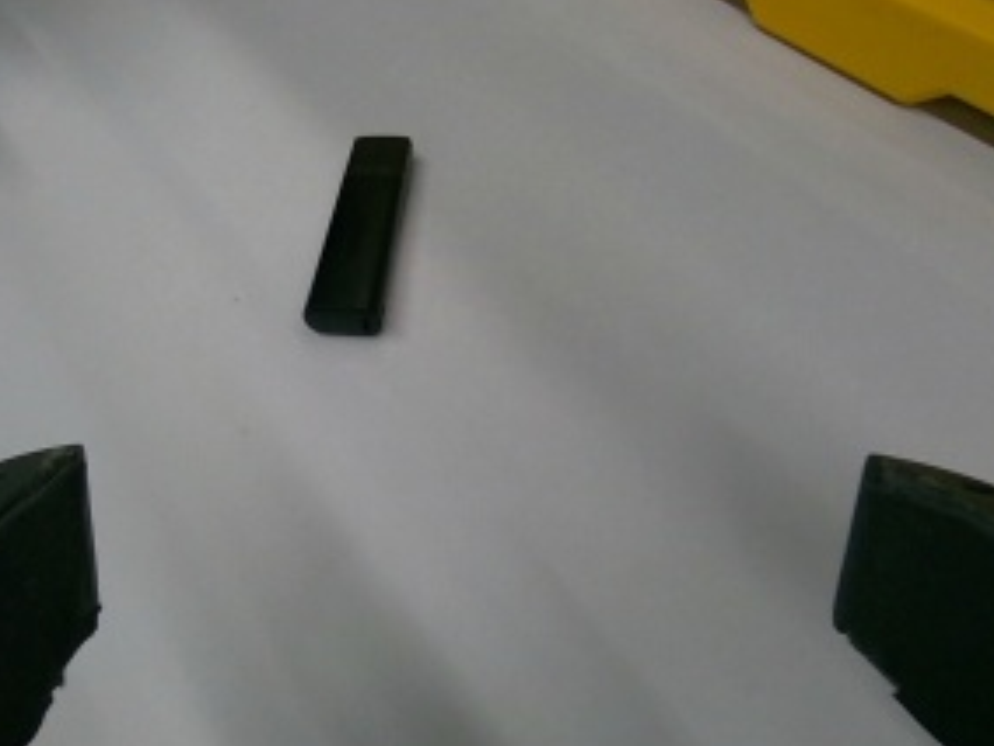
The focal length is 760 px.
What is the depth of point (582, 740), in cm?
13.0
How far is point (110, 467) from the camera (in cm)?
17.1
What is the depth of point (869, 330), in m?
0.165
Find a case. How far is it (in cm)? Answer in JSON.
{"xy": [974, 54], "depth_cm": 17.7}
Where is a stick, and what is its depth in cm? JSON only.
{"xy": [358, 236], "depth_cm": 18.6}
